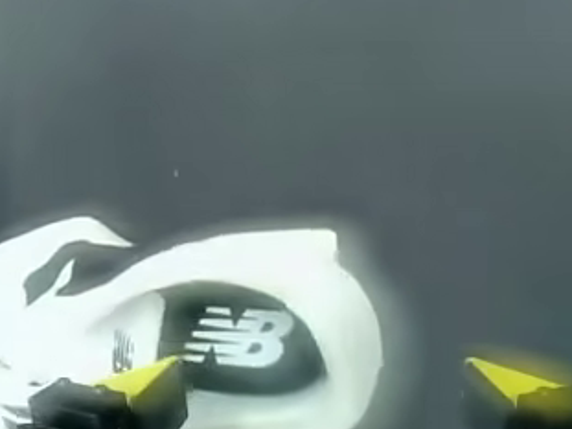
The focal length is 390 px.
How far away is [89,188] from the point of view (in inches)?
9.21

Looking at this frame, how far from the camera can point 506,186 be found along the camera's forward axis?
21.9 cm

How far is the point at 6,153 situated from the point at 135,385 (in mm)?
254

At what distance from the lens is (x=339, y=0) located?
0.23 meters

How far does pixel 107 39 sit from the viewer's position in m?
0.23

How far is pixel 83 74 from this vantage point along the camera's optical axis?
0.24m

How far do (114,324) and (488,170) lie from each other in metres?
0.22

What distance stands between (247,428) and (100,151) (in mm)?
189

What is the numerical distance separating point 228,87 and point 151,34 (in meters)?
0.07

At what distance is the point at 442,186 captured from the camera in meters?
0.22

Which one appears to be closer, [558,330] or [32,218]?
[558,330]

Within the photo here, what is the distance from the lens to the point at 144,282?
145mm

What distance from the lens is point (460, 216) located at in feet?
0.72

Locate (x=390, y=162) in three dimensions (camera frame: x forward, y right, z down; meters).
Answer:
(0.224, 0.062, -0.031)

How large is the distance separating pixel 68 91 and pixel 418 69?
23.8 centimetres

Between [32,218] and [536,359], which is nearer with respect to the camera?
[536,359]

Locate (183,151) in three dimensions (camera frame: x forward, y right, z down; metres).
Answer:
(0.231, -0.063, -0.038)

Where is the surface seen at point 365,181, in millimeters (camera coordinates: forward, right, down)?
(224, 46, -20)

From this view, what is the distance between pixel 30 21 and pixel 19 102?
2.84 inches

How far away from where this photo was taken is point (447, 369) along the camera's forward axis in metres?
0.22
